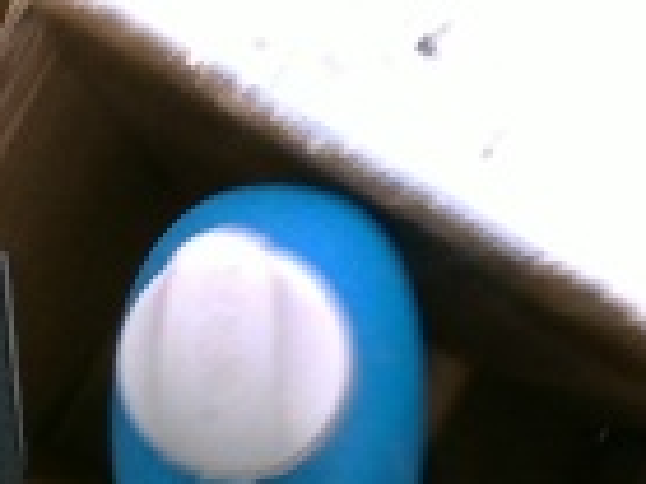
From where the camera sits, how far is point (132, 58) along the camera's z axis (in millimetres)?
185

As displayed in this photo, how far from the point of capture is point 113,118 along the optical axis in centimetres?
23.7

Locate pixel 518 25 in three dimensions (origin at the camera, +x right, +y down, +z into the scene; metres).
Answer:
(0.066, -0.073, 0.351)

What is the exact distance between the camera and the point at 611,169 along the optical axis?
33.7cm

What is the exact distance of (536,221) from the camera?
336 millimetres

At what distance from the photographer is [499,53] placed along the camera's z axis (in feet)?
1.145

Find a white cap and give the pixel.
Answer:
[267, 411]

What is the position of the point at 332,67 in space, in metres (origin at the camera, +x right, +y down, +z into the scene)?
(0.003, -0.060, 0.352)

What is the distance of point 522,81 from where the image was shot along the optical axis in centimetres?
34.6

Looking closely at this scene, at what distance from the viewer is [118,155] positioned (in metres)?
0.250

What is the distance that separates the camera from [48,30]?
0.188 m

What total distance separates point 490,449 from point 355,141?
111 mm
